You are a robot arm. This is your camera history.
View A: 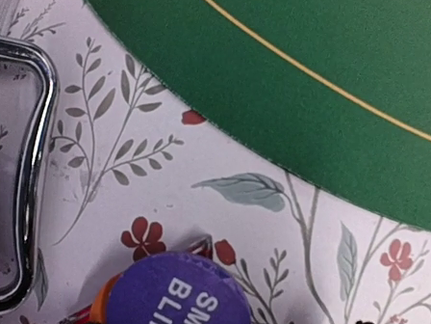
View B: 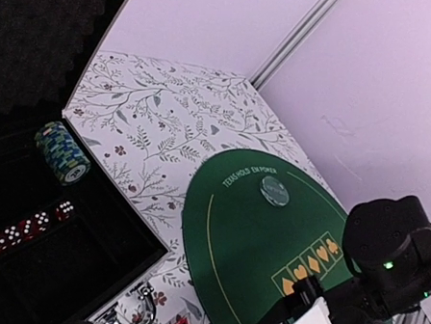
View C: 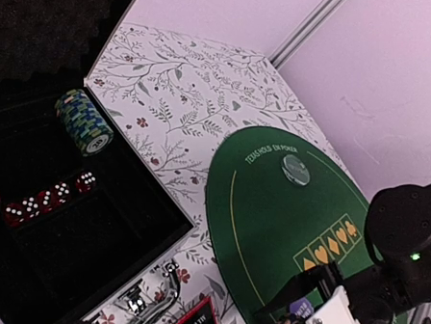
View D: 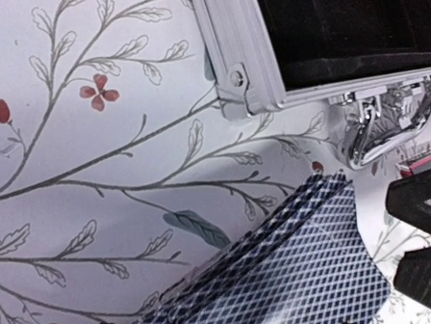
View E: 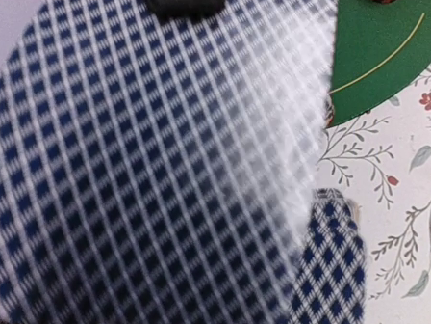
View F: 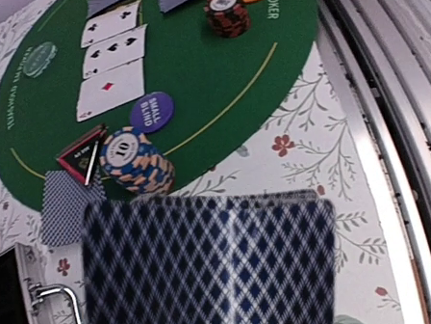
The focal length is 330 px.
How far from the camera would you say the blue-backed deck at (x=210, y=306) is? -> 0.056 meters
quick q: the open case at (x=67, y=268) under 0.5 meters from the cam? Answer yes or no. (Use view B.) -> Yes
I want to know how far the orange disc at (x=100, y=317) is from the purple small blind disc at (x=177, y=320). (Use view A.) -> 0.027 meters
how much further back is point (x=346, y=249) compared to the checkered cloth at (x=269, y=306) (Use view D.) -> 0.020 meters
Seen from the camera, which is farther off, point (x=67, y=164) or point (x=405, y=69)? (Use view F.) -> Point (x=67, y=164)
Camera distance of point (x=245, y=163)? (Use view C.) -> 0.487 meters
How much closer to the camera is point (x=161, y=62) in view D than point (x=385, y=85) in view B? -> 0.573 meters
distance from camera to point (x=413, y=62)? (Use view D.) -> 0.138 meters
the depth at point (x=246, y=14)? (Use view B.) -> 0.675 meters
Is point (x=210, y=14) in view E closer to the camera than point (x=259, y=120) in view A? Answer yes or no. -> Yes
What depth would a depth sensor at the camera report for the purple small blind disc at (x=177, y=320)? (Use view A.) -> 0.091 meters
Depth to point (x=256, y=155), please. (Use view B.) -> 0.620 meters
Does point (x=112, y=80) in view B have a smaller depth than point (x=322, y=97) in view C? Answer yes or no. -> Yes
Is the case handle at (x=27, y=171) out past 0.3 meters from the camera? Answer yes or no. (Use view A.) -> No
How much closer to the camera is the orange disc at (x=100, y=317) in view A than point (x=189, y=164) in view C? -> 0.324 meters
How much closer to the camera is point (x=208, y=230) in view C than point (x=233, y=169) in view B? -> 0.176 meters
